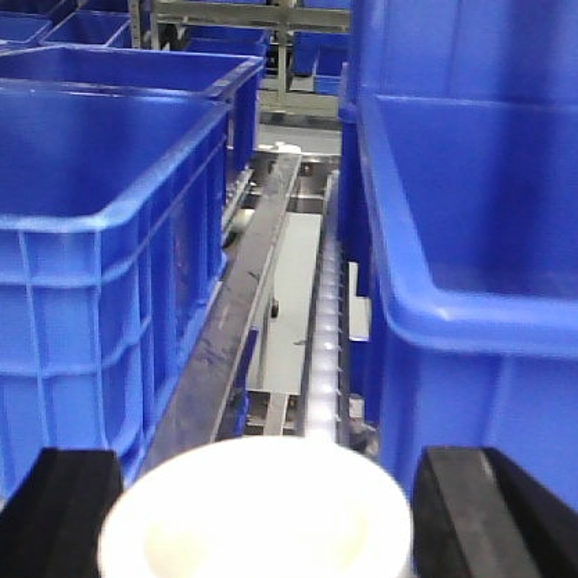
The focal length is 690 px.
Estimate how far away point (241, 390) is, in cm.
53.0
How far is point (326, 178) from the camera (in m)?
1.183
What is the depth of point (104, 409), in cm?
35.6
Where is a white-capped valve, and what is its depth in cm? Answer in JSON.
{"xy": [257, 562], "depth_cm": 9.7}
